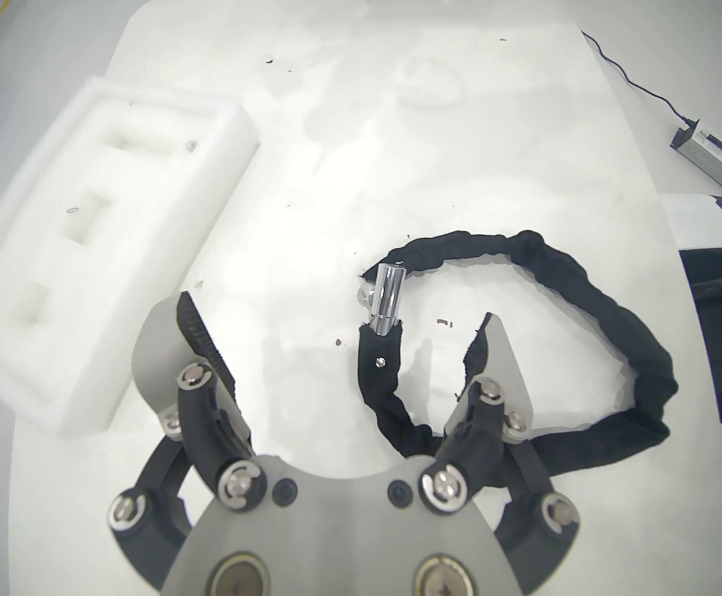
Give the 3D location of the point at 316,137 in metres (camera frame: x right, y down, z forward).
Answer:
(-0.029, -0.165, 0.265)

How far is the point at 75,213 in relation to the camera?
9.13 inches

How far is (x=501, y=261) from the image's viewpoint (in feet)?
0.71

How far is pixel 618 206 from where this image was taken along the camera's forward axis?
21.8cm

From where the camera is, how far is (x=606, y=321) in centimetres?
19.0

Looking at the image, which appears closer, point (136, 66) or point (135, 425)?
point (135, 425)

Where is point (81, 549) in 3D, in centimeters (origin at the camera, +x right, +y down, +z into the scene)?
(-21.2, 19.8, 18.6)

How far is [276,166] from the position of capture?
26.1cm

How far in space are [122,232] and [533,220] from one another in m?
0.35

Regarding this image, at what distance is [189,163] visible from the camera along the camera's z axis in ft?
0.72

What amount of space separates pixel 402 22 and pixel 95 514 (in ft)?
1.87

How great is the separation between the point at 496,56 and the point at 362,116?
165 mm

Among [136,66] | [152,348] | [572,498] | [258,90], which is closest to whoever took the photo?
[152,348]

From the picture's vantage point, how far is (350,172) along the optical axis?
0.824ft

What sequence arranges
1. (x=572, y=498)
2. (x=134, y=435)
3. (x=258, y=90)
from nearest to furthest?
(x=572, y=498) < (x=134, y=435) < (x=258, y=90)

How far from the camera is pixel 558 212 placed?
223 millimetres

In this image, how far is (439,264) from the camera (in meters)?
0.21

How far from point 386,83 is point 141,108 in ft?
0.82

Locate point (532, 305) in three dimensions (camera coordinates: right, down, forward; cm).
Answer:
(14.5, 0.2, 20.5)

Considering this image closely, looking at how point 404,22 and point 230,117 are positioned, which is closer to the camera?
point 230,117

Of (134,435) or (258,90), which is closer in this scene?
(134,435)

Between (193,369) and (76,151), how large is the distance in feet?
1.07

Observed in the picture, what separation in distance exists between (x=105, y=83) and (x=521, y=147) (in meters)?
0.42
